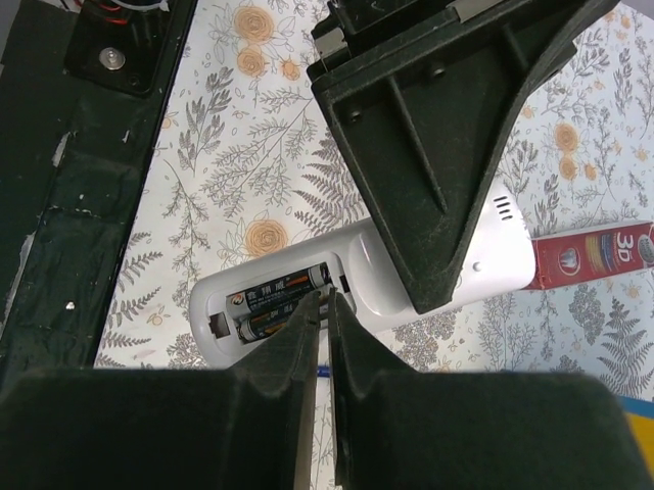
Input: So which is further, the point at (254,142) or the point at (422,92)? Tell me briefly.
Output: The point at (254,142), by depth.
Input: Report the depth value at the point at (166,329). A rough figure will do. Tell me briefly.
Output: That's 0.34 m.
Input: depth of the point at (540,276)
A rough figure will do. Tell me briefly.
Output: Somewhere near 0.42 m.
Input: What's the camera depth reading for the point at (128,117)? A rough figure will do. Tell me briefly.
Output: About 0.35 m from the camera.
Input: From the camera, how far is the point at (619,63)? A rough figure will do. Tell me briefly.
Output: About 0.56 m from the camera.
